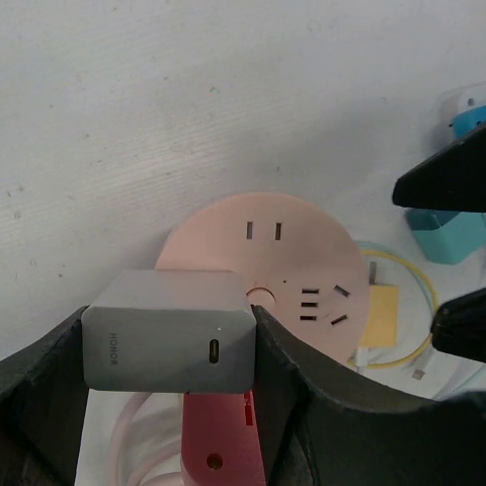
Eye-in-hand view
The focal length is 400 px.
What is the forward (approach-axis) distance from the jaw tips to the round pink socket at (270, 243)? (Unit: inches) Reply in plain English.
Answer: In the gripper's forward direction, the gap from the tips to the round pink socket at (270, 243) measures 1.4 inches.
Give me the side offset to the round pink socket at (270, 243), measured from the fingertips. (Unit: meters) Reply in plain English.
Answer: Centering the tool tip on the round pink socket at (270, 243) calls for a sideways translation of 0.041 meters right.
